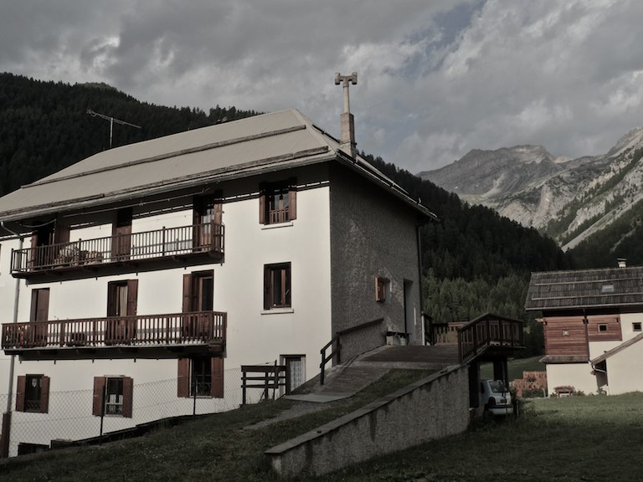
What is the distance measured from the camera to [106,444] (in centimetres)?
1570

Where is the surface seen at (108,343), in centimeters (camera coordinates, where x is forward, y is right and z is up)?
(2564, -811, -390)

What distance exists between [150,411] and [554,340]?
31.1m

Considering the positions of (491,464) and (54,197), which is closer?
(491,464)

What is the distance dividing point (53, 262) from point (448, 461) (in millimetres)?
19843

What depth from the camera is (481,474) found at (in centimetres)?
1306

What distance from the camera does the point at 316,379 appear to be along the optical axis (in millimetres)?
21065

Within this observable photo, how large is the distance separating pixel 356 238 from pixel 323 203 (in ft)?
7.92

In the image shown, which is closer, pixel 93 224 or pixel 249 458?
pixel 249 458

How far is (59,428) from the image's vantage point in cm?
2707

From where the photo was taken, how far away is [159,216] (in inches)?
1065

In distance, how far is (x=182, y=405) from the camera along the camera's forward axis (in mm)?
24440

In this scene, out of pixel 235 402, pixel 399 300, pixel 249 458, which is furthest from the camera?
pixel 399 300

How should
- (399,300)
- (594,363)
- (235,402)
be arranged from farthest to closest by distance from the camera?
1. (594,363)
2. (399,300)
3. (235,402)

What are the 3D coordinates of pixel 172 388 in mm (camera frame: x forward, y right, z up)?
(24930, -5523, -5456)

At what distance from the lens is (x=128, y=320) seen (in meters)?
25.6

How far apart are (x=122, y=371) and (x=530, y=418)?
1514 cm

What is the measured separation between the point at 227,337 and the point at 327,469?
11750 mm

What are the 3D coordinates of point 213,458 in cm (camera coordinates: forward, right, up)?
(1302, -207, -420)

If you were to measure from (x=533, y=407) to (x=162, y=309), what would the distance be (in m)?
15.2

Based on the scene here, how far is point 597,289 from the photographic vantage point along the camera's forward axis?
47.2 meters

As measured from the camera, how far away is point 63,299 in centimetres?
2893

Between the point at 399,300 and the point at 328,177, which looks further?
the point at 399,300
